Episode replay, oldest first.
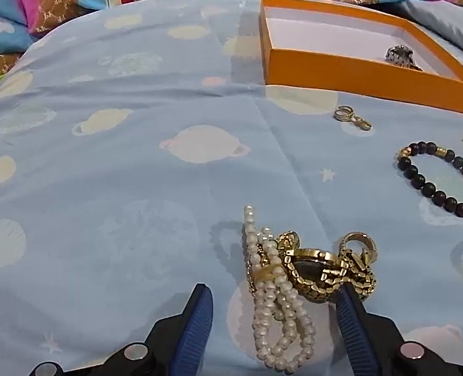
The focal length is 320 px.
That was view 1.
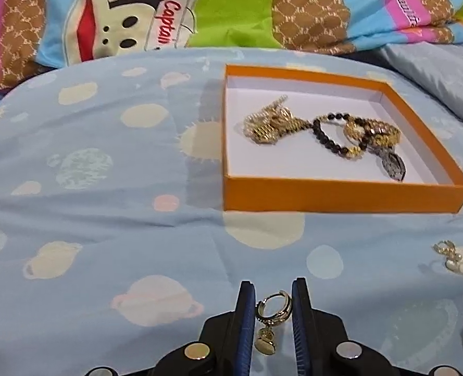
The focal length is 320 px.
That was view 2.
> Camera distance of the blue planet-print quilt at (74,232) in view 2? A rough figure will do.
203 millimeters.
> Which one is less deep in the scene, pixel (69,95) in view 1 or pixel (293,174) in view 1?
Pixel (293,174) in view 1.
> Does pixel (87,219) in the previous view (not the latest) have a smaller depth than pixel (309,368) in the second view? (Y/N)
N.
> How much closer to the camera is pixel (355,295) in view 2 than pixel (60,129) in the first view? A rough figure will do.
30 millimeters.
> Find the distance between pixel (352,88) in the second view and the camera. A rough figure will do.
370 millimeters.
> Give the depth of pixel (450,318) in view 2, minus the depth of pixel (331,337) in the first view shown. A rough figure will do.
48 millimeters.
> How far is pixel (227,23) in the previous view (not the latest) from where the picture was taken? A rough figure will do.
353 millimeters.
